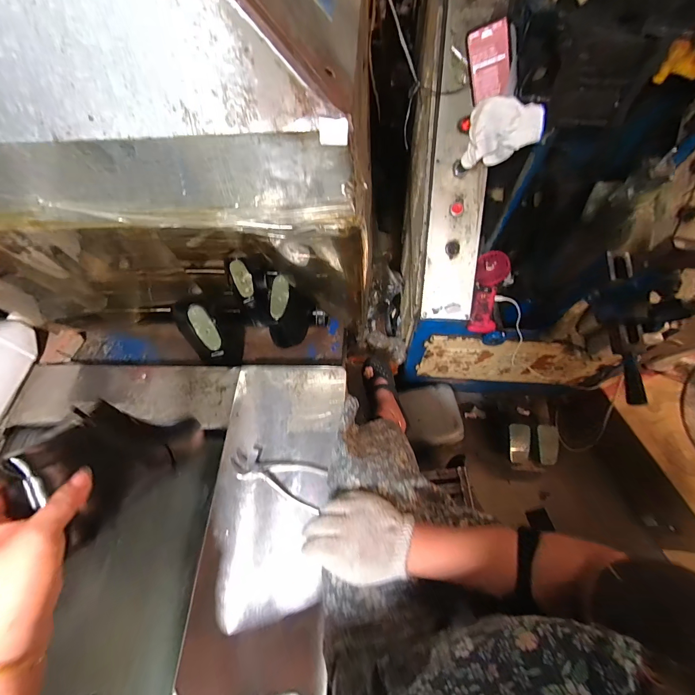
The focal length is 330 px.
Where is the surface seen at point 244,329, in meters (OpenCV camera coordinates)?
(-0.254, -0.045, 0.819)

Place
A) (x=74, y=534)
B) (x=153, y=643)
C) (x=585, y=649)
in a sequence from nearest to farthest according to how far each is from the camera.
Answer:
(x=585, y=649) < (x=74, y=534) < (x=153, y=643)

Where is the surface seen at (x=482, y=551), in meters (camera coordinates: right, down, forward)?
(0.158, 0.238, 0.389)

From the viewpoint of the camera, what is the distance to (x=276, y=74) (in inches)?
13.04

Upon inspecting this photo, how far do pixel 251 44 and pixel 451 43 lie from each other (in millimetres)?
622

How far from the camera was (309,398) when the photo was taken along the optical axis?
66.3 centimetres

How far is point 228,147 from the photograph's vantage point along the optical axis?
0.385 m

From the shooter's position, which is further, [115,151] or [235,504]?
[235,504]

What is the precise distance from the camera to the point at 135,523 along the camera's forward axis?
0.597 meters

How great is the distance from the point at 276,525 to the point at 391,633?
9.56 inches

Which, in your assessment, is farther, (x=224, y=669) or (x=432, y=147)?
(x=432, y=147)

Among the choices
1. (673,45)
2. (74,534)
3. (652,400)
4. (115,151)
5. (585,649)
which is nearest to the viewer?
(585,649)

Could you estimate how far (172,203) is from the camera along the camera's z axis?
0.470m

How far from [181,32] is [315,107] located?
134 mm

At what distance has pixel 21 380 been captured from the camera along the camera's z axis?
72.3 centimetres

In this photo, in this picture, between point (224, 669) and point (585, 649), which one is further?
point (224, 669)

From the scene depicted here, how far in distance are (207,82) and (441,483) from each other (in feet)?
3.574

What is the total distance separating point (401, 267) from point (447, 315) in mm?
516

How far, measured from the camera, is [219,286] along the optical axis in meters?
0.929

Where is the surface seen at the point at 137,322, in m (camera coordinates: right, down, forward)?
(-0.532, -0.062, 0.844)

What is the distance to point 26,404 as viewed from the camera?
2.338ft

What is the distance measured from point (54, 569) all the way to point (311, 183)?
0.470 meters

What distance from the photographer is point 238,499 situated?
22.94 inches
